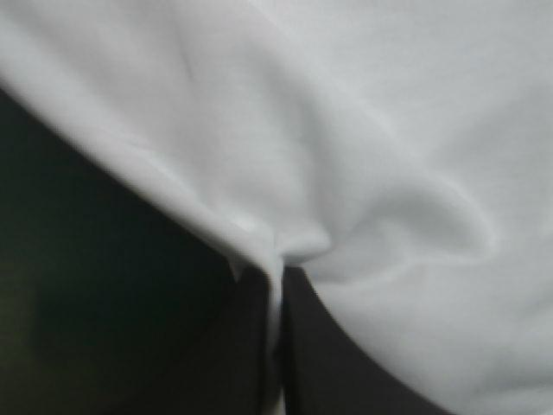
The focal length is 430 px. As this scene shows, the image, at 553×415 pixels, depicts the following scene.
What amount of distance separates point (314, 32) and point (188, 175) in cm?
5.1

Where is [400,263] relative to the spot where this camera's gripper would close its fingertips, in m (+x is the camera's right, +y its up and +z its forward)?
(0.037, 0.008, 0.009)

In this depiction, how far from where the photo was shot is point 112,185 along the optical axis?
4.14 inches

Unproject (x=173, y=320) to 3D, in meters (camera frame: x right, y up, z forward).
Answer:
(-0.026, -0.035, 0.111)

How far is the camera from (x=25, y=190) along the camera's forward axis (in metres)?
0.101

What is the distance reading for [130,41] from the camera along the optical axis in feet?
0.339

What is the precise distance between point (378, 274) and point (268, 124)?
5.5cm

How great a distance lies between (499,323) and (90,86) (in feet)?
0.445

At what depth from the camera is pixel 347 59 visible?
4.69 inches

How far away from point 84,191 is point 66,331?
1.37 inches

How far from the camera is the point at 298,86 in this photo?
11.2cm

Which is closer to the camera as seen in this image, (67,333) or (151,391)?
(151,391)

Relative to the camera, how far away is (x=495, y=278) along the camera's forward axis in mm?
135

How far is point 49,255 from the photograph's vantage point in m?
0.103

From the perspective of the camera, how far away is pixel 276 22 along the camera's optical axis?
0.112 m

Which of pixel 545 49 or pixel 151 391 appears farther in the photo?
pixel 545 49

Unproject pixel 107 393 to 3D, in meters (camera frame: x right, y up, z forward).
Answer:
(-0.042, -0.052, 0.109)

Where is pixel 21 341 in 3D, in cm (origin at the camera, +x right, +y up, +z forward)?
(-6.1, -3.7, 10.4)

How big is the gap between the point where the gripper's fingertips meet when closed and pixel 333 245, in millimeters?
21

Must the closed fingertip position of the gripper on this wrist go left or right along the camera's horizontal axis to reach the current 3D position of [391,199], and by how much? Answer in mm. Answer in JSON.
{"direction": "right", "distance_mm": 32}

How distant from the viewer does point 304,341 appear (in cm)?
8.0

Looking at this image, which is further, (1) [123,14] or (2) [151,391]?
(1) [123,14]

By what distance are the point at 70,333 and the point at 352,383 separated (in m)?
0.074

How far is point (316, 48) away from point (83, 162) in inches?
2.62
